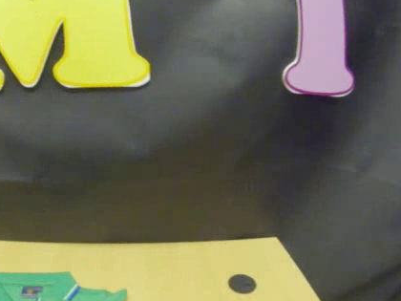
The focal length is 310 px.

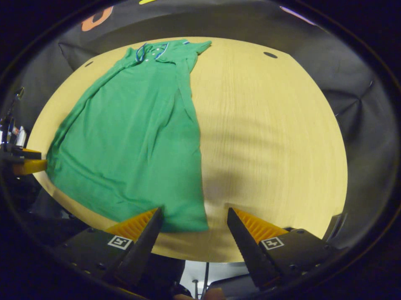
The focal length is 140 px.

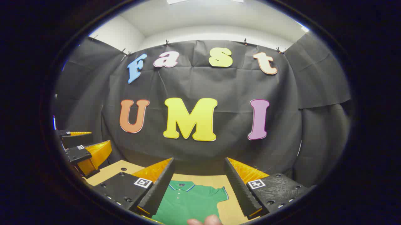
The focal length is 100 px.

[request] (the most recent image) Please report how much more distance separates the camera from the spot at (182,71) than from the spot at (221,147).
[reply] It's 11.0 cm farther away.
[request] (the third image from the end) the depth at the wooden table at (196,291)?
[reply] I'd estimate 49.5 cm.
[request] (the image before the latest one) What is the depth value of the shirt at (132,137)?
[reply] Around 17.8 cm.
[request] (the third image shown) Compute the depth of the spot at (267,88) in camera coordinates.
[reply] About 66.7 cm.
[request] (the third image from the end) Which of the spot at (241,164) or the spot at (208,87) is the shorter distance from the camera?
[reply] The spot at (208,87) sits closer.
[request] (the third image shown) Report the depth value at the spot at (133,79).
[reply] That's 71.8 cm.
